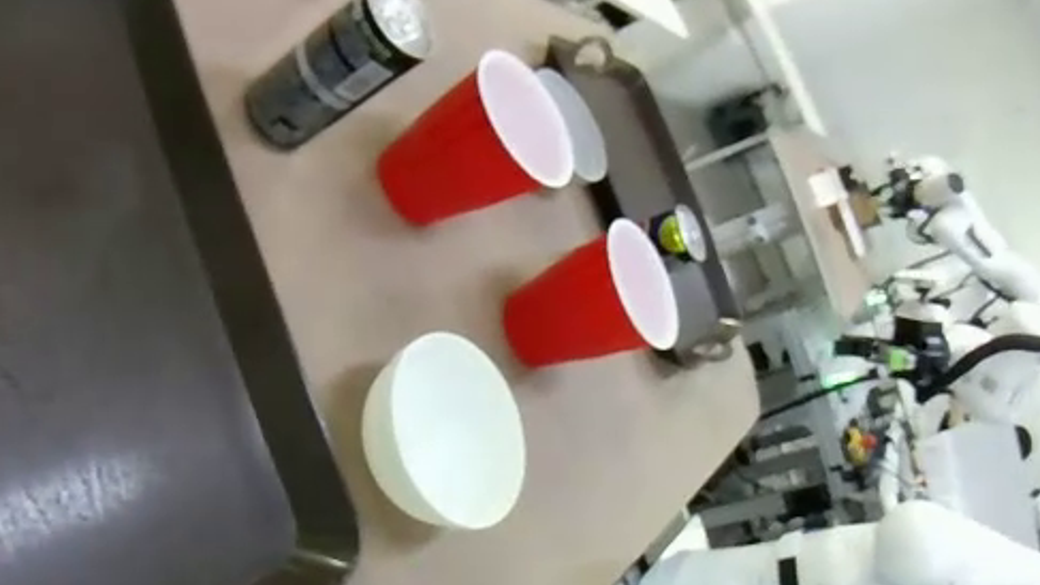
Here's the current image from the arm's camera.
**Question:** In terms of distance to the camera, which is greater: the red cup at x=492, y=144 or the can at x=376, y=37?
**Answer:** red cup

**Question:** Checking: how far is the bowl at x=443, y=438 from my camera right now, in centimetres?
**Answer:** 42.8

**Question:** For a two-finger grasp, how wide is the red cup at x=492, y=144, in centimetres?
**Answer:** 7.9

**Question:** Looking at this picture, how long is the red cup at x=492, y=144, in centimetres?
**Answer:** 13.0

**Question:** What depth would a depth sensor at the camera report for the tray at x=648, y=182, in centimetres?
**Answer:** 93.2

